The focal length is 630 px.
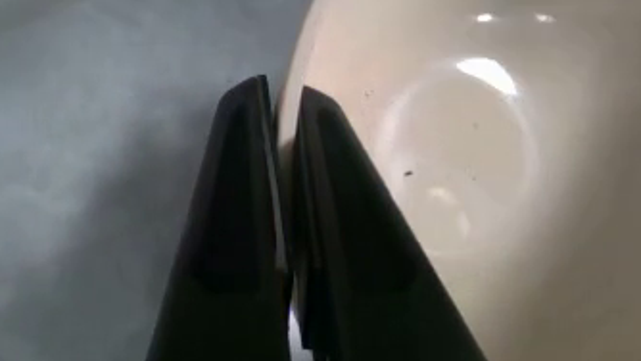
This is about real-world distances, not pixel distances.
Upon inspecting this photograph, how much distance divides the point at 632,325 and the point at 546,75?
0.066 meters

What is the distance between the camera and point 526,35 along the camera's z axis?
0.171 metres

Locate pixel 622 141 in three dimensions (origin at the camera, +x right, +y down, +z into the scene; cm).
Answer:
(7.9, -1.1, 17.7)

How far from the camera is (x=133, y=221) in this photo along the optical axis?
681 millimetres

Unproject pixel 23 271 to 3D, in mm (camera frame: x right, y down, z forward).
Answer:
(-326, 101, 658)

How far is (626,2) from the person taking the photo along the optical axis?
0.531 feet

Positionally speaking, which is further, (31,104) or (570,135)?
(31,104)

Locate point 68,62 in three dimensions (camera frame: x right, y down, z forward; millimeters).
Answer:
(-278, -130, 651)

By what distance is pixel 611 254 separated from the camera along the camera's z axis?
17.6 cm

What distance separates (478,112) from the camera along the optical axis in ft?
0.582

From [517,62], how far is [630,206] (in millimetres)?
47

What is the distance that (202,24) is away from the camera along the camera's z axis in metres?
0.682

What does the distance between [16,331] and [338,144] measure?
26.82 inches

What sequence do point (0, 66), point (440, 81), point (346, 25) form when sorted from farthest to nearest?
point (0, 66) → point (440, 81) → point (346, 25)

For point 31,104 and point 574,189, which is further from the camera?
point 31,104

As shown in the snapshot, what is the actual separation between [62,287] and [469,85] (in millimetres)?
609

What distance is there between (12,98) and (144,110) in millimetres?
145

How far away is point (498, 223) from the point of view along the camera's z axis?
18.0 cm

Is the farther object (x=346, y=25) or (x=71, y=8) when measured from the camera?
(x=71, y=8)

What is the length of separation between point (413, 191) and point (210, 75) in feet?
1.799

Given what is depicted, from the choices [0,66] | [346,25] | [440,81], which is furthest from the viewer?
[0,66]

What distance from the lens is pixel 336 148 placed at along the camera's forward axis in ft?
0.316

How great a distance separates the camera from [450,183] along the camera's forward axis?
177 mm
